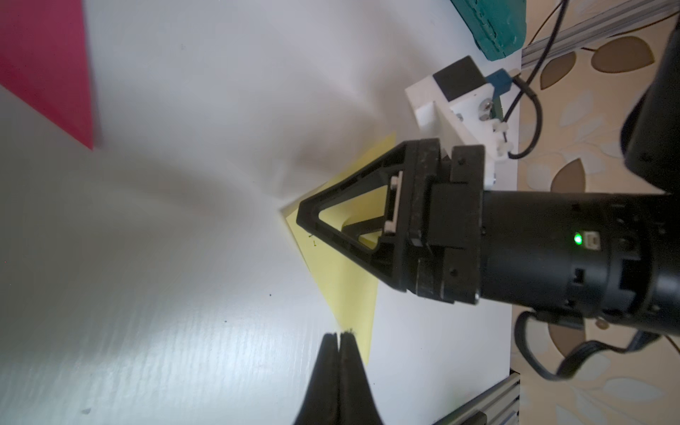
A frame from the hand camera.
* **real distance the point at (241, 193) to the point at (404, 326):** 220 millimeters
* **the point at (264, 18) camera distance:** 170 millimeters
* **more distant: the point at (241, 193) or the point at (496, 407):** The point at (496, 407)
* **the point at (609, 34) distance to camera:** 535 millimeters
